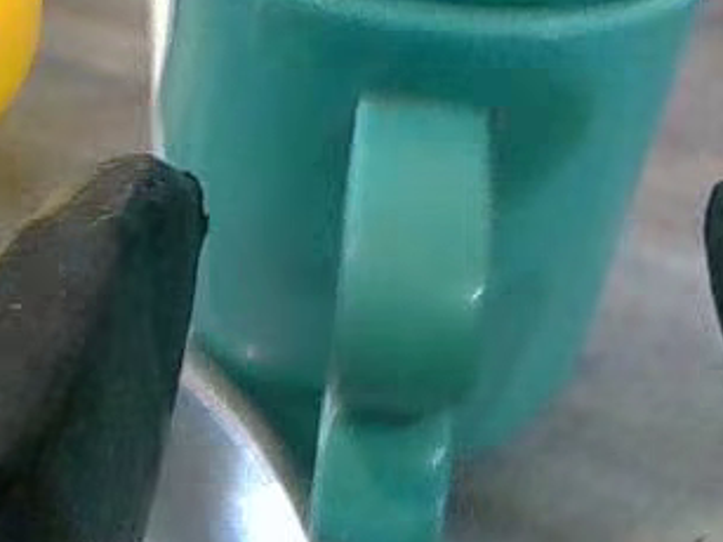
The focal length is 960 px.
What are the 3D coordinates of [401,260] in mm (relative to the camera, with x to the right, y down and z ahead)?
(4, -1, 101)

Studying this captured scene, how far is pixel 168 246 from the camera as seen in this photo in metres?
0.095

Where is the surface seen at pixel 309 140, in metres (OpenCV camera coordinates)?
(-0.007, -0.017, 0.121)

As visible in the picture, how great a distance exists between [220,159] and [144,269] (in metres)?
0.050

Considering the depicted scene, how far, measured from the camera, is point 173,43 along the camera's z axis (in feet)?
0.431

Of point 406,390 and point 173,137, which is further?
point 173,137

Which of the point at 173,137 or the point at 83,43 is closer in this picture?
the point at 173,137

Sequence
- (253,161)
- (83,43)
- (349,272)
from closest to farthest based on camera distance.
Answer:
(349,272) → (253,161) → (83,43)

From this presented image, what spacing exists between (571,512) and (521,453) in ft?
0.047

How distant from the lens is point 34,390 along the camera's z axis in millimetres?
63

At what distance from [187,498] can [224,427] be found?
0.035 feet

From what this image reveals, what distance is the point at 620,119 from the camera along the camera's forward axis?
12.6 cm

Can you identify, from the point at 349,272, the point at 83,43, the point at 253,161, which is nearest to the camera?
the point at 349,272

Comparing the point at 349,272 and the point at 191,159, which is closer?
the point at 349,272

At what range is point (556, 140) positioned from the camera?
0.121 meters

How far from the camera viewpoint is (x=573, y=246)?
0.139 meters

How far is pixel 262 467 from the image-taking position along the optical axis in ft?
0.432

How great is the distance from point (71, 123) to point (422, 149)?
6.40 inches

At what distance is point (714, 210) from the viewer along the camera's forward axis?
10.6 cm

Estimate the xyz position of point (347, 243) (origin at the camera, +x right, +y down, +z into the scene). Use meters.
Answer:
(-0.001, -0.003, 0.104)

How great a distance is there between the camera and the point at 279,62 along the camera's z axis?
0.115 meters
